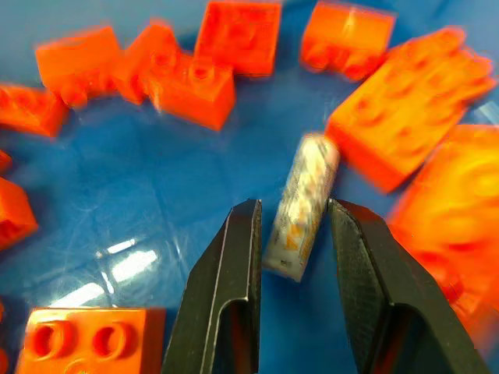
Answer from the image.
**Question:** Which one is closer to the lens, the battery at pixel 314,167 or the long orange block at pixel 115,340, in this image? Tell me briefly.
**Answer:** The long orange block is closer.

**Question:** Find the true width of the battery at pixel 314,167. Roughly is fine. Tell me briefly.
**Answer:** About 15 millimeters across.

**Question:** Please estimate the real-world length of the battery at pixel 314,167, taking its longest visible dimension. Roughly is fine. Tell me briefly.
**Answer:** It's 51 millimeters long.

